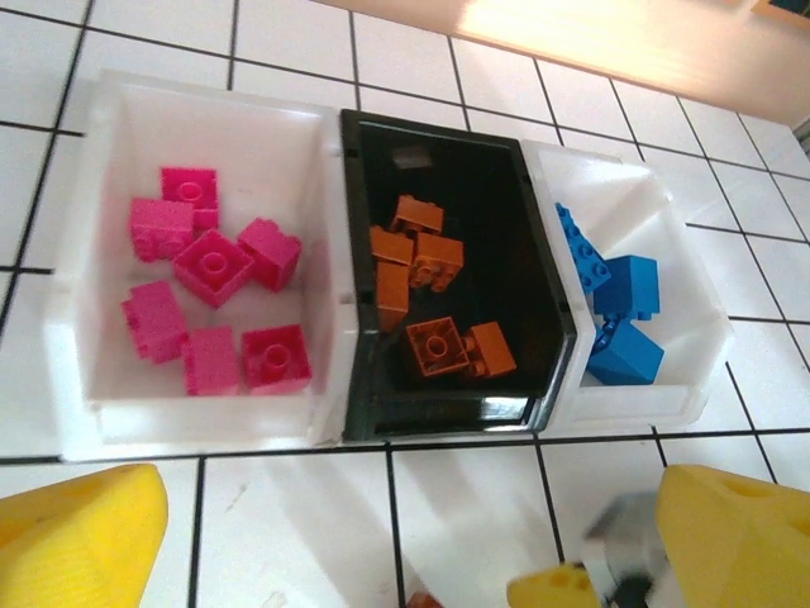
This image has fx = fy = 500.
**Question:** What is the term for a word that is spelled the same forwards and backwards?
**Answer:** A palindrome

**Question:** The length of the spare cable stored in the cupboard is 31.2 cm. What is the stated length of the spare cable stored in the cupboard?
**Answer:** The stated length of the spare cable is 31.2 cm.

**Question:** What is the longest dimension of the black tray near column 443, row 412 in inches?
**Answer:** 7.1 inches

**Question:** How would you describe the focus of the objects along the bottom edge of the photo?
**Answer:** The objects along the bottom edge look somewhat blurred.

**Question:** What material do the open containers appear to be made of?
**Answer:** They appear to be made of plastic.

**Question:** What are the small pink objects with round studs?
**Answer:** They are toy building bricks.

